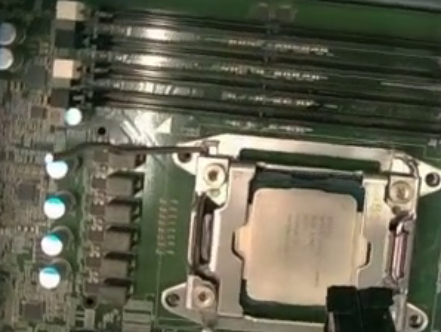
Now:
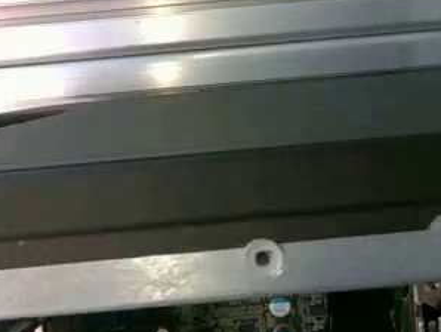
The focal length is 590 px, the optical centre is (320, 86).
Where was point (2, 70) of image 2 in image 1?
out of view
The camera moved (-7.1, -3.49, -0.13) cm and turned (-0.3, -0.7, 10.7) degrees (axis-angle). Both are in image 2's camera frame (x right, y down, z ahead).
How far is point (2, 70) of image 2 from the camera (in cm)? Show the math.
Same point in image 1: out of view, so can't triangulate
Depth ≈ 23.7 cm
